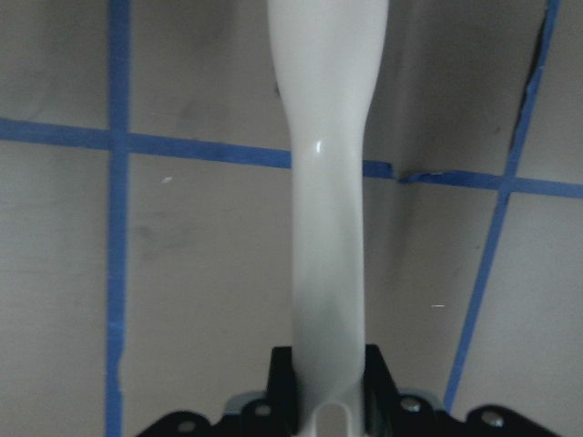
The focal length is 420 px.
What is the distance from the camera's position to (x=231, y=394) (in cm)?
27.2

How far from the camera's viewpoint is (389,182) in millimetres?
256

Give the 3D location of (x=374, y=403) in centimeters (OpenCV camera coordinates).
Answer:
(2.3, 5.7, 12.6)

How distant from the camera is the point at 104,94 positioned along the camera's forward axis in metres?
0.20

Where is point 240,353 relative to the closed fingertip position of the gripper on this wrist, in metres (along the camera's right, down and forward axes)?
(-0.046, 0.027, 0.106)

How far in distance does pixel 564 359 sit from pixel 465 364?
96mm

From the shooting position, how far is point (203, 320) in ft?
0.83

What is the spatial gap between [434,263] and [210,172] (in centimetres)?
15.9

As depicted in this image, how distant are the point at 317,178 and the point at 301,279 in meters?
0.03

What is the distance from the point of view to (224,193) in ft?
0.77

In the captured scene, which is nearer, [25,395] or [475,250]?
[25,395]

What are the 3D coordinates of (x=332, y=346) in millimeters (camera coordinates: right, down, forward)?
(12, 43, 138)

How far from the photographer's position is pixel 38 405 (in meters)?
0.24

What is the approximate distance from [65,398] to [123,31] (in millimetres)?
206

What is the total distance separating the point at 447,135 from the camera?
0.843 feet

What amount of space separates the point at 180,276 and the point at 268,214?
61 millimetres

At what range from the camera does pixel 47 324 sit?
0.23 metres

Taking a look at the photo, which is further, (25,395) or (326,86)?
(25,395)

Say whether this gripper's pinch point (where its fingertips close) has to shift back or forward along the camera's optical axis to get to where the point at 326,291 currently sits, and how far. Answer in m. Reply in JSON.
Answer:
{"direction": "back", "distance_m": 0.022}

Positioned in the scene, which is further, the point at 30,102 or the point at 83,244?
the point at 83,244

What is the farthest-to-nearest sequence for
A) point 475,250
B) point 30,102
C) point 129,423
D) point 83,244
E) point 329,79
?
point 475,250, point 129,423, point 83,244, point 30,102, point 329,79

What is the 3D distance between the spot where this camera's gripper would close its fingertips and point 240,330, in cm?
11.2

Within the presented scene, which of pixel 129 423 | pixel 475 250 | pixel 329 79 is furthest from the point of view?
pixel 475 250

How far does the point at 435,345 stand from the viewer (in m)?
0.30

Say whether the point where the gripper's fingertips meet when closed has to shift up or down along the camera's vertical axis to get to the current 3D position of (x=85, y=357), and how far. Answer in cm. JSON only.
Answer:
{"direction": "down", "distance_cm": 2.1}

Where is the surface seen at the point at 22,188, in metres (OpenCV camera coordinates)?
(-0.135, -0.014, 0.207)
